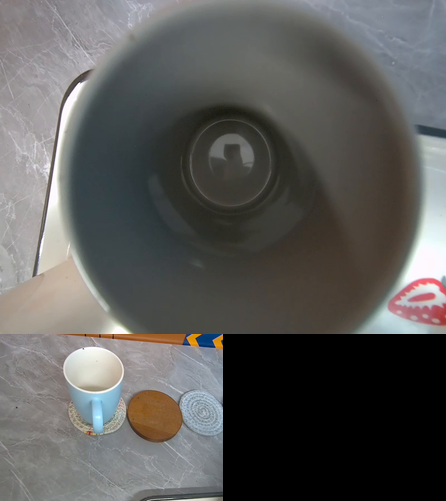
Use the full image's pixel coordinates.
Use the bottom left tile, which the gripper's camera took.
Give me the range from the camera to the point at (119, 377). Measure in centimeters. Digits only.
27.1
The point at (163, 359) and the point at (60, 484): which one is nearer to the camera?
point at (60, 484)
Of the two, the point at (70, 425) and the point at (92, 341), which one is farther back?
point at (92, 341)
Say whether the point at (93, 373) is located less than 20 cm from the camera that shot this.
no
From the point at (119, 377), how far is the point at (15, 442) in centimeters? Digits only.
19.8
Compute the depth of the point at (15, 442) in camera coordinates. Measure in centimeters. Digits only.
32.6
